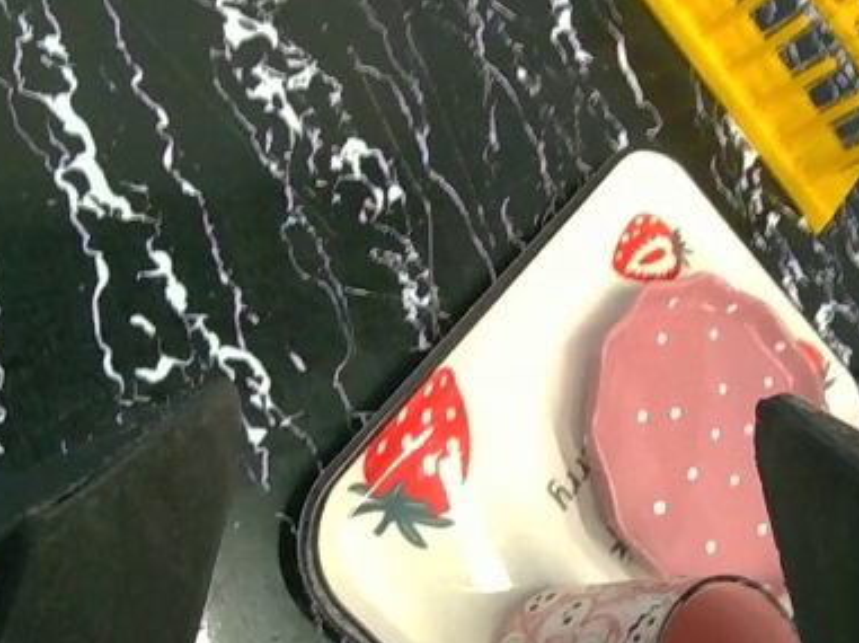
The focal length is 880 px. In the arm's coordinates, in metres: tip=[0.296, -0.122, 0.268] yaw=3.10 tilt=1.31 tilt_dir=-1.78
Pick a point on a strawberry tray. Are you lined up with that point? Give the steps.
Strawberry tray: pixel (456, 506)
Spot straight below the gripper: (161, 552)
Offset right in the picture ≈ 0.132 m
Offset up in the picture ≈ 0.031 m
Picture right, in the arm's axes = (cos(yaw), sin(yaw)) = (cos(3.10), sin(3.10)) = (-0.999, 0.042)
Picture up, in the arm's axes = (-sin(yaw), cos(yaw)) = (-0.042, -0.999)
Move = offset right * picture right + offset up * picture up = 0.132 * (-0.999, 0.042) + 0.031 * (-0.042, -0.999) = (-0.133, -0.025) m
New position = tip + move = (0.296, -0.122) + (-0.133, -0.025) = (0.163, -0.147) m
Distance to move = sqrt((-0.133)^2 + (-0.025)^2) = 0.135 m
Lined up (within 0.02 m)? 0.135 >= 0.02, so no
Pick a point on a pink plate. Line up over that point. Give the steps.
Pink plate: pixel (697, 353)
Spot straight below the gripper: (161, 552)
Offset right in the picture ≈ 0.288 m
Offset up in the picture ≈ 0.135 m
Picture right, in the arm's axes = (cos(yaw), sin(yaw)) = (cos(3.10), sin(3.10)) = (-0.999, 0.042)
Picture up, in the arm's axes = (-sin(yaw), cos(yaw)) = (-0.042, -0.999)
Move = offset right * picture right + offset up * picture up = 0.288 * (-0.999, 0.042) + 0.135 * (-0.042, -0.999) = (-0.293, -0.123) m
New position = tip + move = (0.296, -0.122) + (-0.293, -0.123) = (0.003, -0.245) m
Distance to move = sqrt((-0.293)^2 + (-0.123)^2) = 0.318 m
Already lined up (within 0.02 m)? 0.318 >= 0.02, so no
